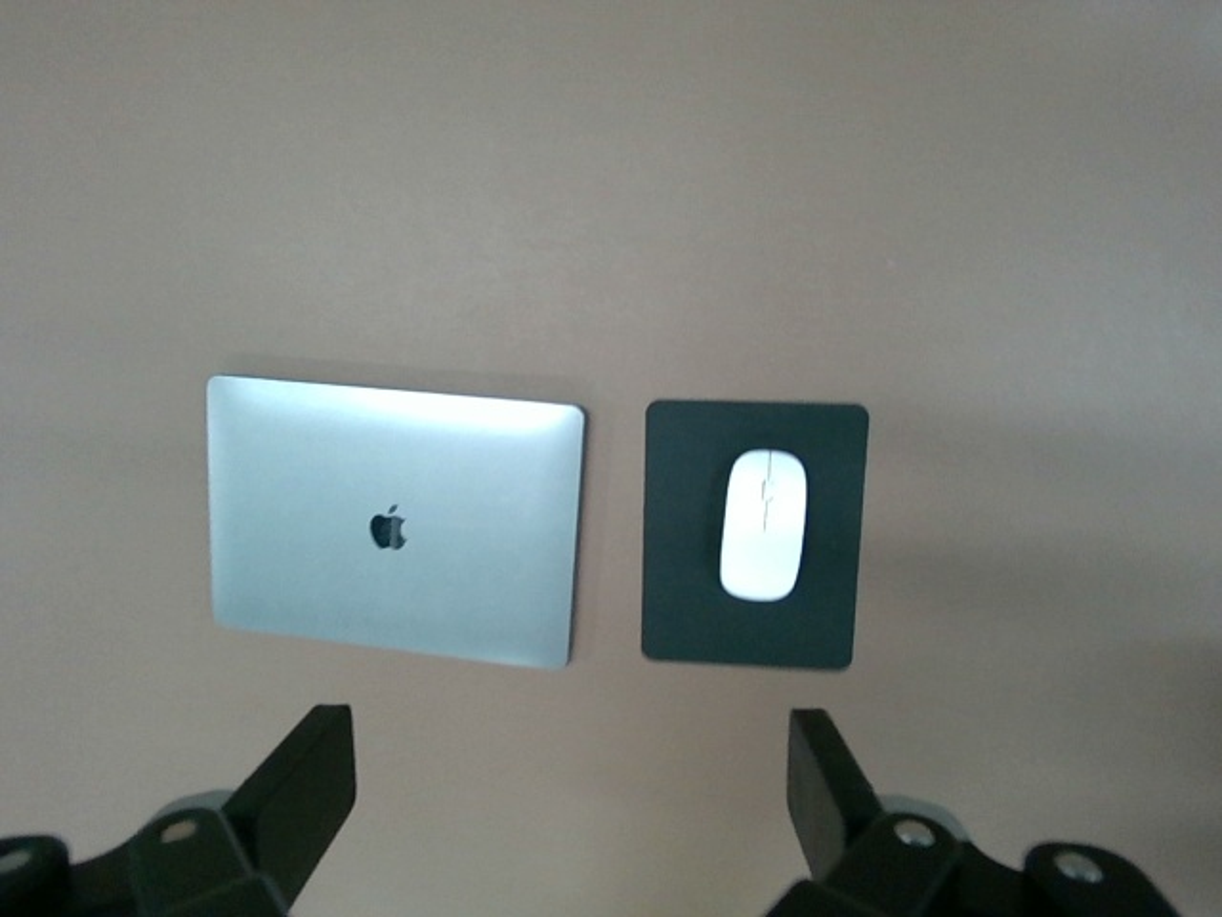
Which is the more compact object in reality, the white mouse or the silver laptop?

The white mouse

Keeping the camera still, which direction would the silver laptop have to move to be centred left-to-right in the image? Answer left or right.

Right

Keeping the white mouse where it is, which way must the silver laptop be moved to reach it, right or left?

Right

